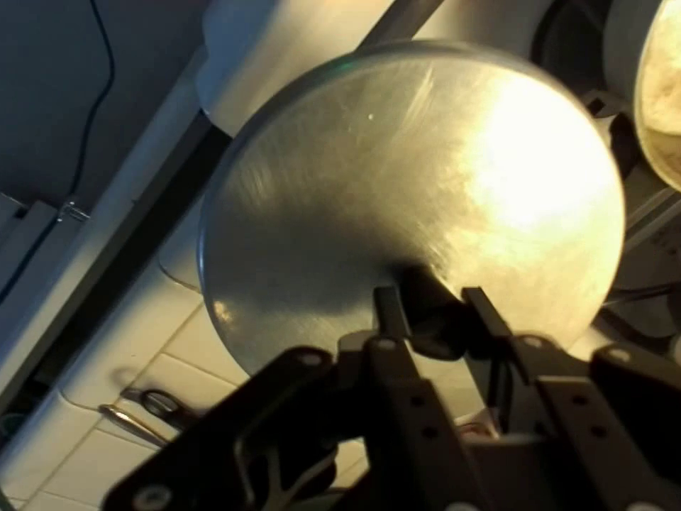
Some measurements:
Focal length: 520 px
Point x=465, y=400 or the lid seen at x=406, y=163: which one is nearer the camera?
lid seen at x=406, y=163
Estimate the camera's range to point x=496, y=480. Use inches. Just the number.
3.4
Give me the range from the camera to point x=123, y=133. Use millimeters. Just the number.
1216
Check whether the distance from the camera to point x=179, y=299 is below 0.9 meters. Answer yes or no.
Yes
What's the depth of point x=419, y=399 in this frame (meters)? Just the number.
0.098
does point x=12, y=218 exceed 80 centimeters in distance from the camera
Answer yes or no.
Yes
